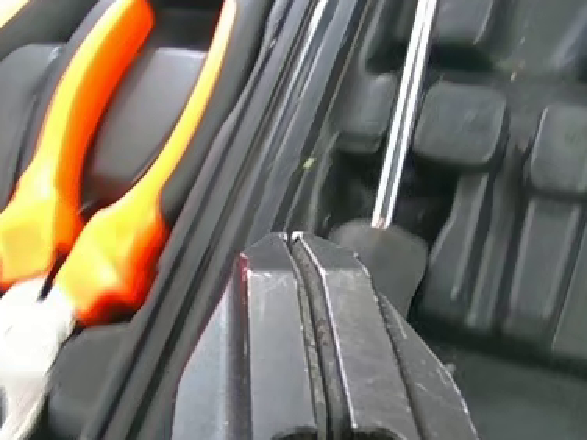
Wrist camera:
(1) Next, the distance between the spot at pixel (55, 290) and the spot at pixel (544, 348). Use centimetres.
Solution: 10.1
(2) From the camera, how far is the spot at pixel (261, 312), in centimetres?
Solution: 7.0
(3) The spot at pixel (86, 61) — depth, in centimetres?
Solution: 15.8
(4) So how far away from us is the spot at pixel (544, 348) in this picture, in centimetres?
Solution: 12.1
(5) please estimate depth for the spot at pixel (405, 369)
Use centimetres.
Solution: 6.8
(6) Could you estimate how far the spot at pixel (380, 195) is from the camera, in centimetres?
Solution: 13.7
